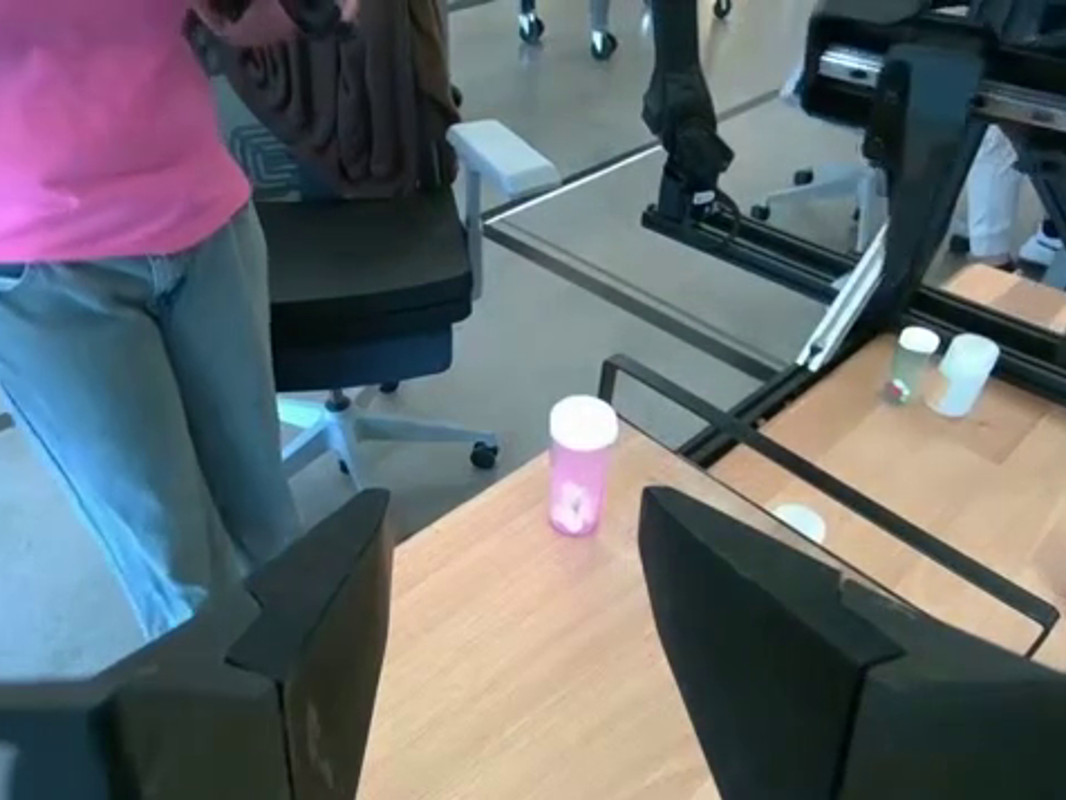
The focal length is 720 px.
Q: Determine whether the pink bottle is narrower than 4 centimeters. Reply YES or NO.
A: YES
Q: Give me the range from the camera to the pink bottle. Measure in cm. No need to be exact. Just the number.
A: 29
